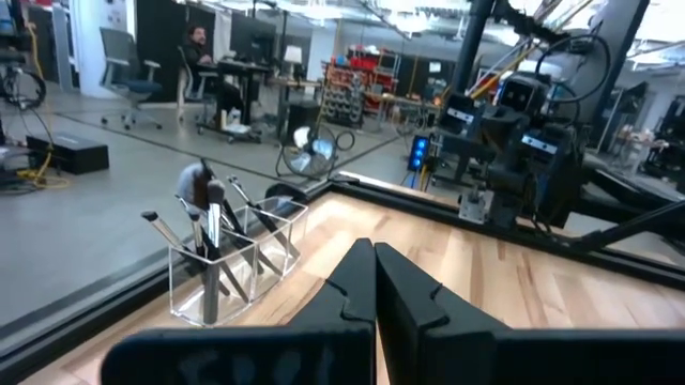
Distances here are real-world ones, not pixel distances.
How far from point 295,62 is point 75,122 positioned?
2559 millimetres

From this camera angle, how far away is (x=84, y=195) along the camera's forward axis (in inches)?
91.77

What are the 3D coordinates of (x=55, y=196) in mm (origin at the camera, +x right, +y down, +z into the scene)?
(-1907, 3, 2250)

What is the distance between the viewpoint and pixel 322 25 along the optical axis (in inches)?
187.40

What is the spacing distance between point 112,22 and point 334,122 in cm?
298.8

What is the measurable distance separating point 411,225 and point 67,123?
4.224 meters

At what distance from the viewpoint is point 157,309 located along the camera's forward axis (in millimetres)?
350

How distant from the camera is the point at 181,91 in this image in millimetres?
4237

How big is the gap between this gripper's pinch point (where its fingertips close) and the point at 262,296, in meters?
0.321

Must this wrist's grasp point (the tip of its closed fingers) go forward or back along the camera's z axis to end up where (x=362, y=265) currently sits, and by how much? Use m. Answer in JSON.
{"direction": "back", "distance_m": 0.024}

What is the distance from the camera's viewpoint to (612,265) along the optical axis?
2.009ft

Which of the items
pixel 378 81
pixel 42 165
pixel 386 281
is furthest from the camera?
pixel 378 81

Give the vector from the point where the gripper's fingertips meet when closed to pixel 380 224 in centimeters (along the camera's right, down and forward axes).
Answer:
(5.5, 3.4, 53.7)

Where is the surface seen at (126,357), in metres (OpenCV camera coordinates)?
(-0.023, 0.017, 0.036)

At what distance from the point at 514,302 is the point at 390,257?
1.501ft

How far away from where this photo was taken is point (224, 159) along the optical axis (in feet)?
11.283

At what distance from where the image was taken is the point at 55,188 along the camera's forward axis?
234.3 cm

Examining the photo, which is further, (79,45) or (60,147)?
(79,45)

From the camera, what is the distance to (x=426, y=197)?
81.6 cm

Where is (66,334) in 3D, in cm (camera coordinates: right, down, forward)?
(-23.5, 11.7, 28.9)

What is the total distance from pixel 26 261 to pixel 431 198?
6.336 ft

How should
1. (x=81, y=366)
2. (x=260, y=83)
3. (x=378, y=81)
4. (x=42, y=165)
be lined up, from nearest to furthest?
(x=81, y=366) → (x=42, y=165) → (x=260, y=83) → (x=378, y=81)

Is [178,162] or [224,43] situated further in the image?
[224,43]

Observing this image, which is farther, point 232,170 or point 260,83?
point 260,83

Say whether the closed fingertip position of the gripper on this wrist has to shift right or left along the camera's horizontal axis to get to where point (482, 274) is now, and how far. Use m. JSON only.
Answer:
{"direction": "right", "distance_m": 0.200}

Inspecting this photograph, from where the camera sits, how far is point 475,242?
2.092 feet

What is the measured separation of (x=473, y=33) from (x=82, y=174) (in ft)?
9.480
